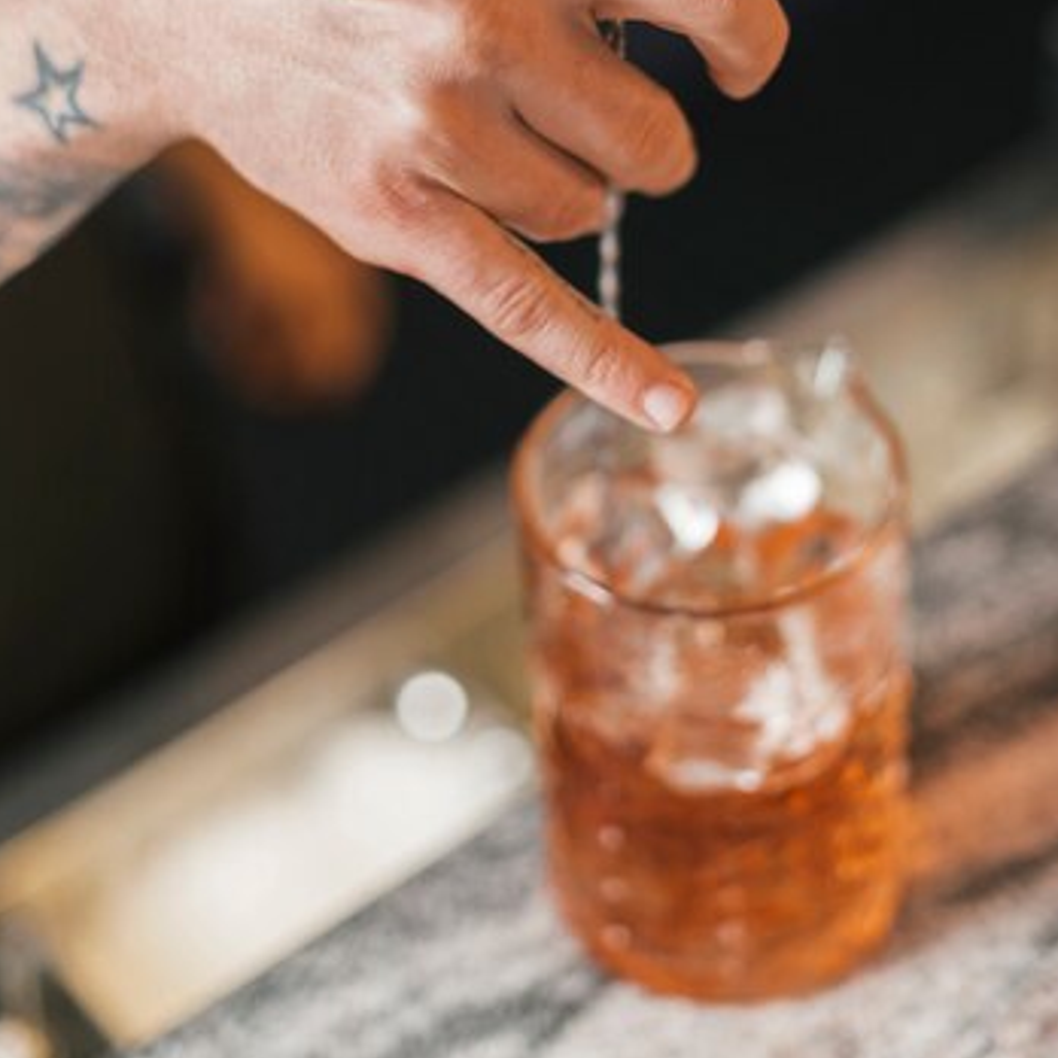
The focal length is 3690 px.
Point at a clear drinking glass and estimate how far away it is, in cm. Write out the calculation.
Location: (722, 673)
Edge pixels: (722, 345), (728, 995)
Span in the image = sqrt((728 - 722)^2 + (995 - 345)^2) = 650 px
Actual span ≈ 15.5 cm
Depth = focal length * actual span / span in the image = 3690 * 15.5 / 650 = 88.0 cm
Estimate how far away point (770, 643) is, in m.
0.849
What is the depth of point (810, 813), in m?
0.871
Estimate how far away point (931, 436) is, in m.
1.125
